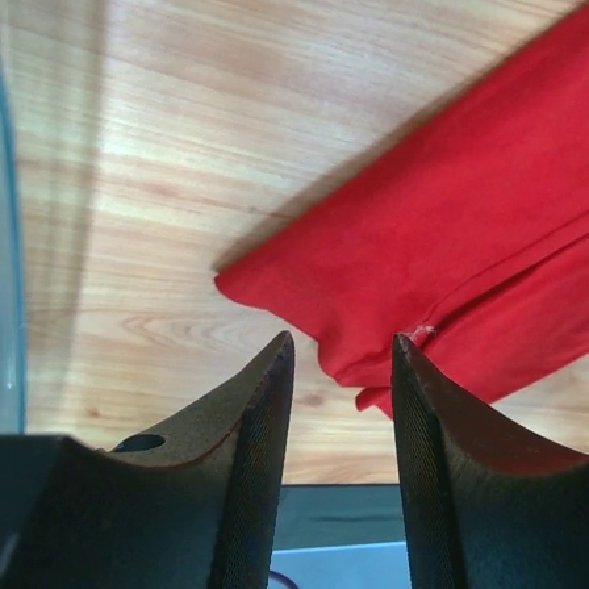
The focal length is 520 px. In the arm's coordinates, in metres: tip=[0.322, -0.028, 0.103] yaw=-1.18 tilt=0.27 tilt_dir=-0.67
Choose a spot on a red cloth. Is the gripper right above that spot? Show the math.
Red cloth: at (577, 200)
Where the gripper would land: (291, 178)
Gap right in the picture: about 0.145 m
Gap up in the picture: about -0.031 m
Picture right, in the arm's axes = (cos(yaw), sin(yaw)) = (cos(-1.18), sin(-1.18)) = (0.381, -0.925)
Picture up, in the arm's axes = (-sin(yaw), cos(yaw)) = (0.925, 0.381)
Move = gap right * picture right + gap up * picture up = 0.145 * (0.381, -0.925) + (-0.031) * (0.925, 0.381) = (0.027, -0.146) m
New position = tip + move = (0.322, -0.028) + (0.027, -0.146) = (0.349, -0.174) m
Length of the move = sqrt(0.027^2 + (-0.146)^2) = 0.148 m
Lined up (within 0.02 m)? 0.148 >= 0.02, so no
